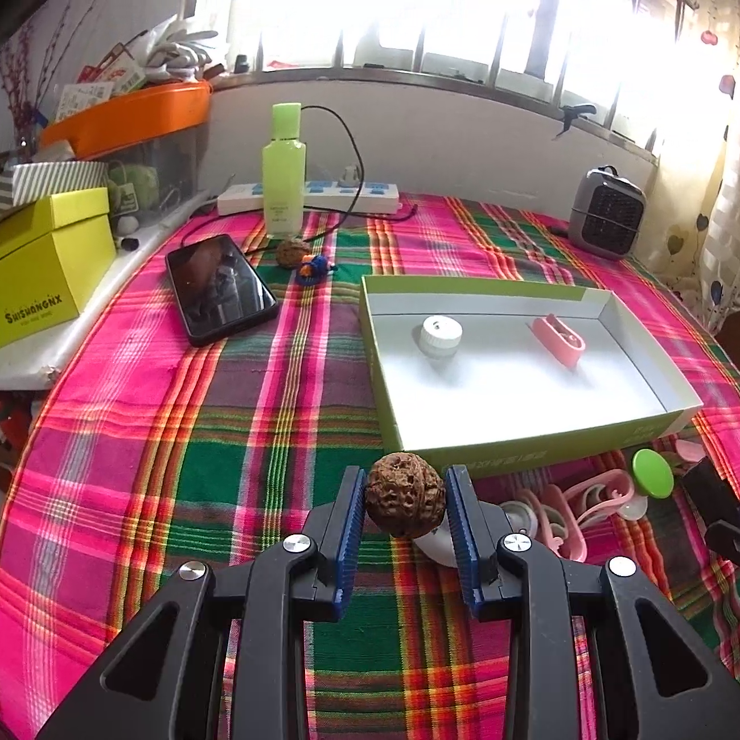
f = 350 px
Does a rightward nudge carry the black phone toward the centre or away from the centre of the image?
1) toward the centre
2) away from the centre
1) toward the centre

If you average the pixel positions of the grey heater and the brown walnut, is the result to the right or left of the brown walnut?
1) right
2) left
1) right

Would a coin placed midway between the power strip and the pink clip be on the right of the pink clip in the photo?
1) yes
2) no
2) no

Would the brown walnut need a longer hook than the white round cap seen at (440, 336) to pull it in to the camera?
1) yes
2) no
2) no

Is this statement false or true: the white round cap seen at (440, 336) is not to the left of the grey heater?
1) false
2) true
1) false

Scanning the photo from right to left, which object comes up first: the brown walnut or the pink clip?
1) the brown walnut
2) the pink clip
2) the pink clip

